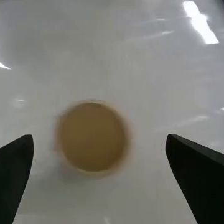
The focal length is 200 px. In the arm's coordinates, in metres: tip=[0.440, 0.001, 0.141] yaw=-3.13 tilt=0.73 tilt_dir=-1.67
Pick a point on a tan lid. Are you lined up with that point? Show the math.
Tan lid: pixel (92, 136)
Going straight down, the gripper lands at: (95, 156)
Gap right in the picture ≈ -0.002 m
Gap up in the picture ≈ 0.015 m
Picture right, in the arm's axes = (cos(yaw), sin(yaw)) = (cos(-3.13), sin(-3.13)) = (-1.000, -0.012)
Picture up, in the arm's axes = (-sin(yaw), cos(yaw)) = (0.012, -1.000)
Move = gap right × picture right + gap up × picture up = -0.002 × (-1.000, -0.012) + 0.015 × (0.012, -1.000) = (0.002, -0.015) m
Goal = tip + move = (0.440, 0.001) + (0.002, -0.015) = (0.442, -0.014) m
Distance to move = √(0.002² + (-0.015)²) = 0.015 m
Lined up (within 0.02 m)? 0.015 < 0.02, so yes
